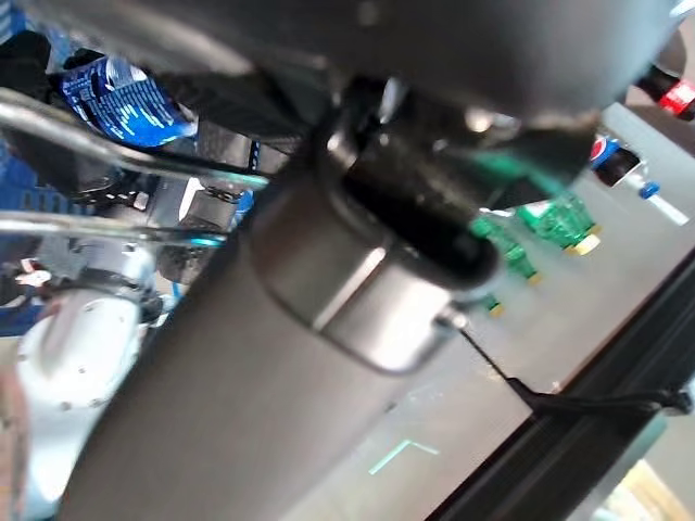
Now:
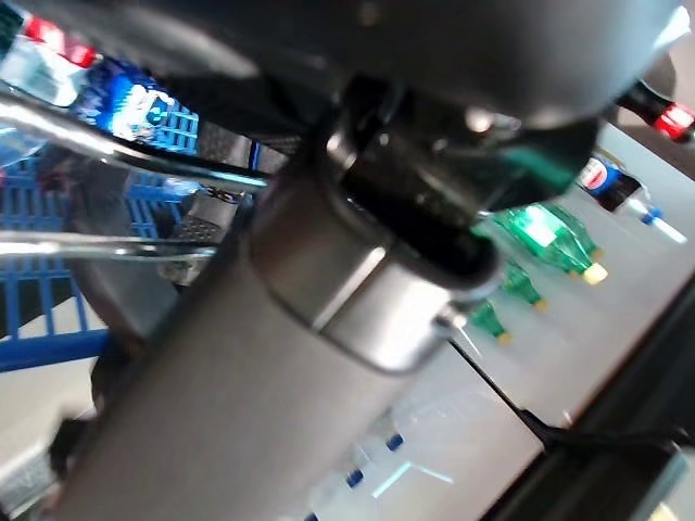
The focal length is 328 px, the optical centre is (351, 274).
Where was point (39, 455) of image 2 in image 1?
hidden
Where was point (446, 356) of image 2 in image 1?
hidden
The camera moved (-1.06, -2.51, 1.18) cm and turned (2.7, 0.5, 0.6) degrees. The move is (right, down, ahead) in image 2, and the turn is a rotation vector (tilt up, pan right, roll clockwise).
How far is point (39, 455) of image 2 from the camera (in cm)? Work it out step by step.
Same point in image 1: hidden, so can't triangulate
Depth by eye ~ 35.1 cm
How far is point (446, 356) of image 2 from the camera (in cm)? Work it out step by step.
Same point in image 1: hidden, so can't triangulate
Depth by eye ~ 68.1 cm
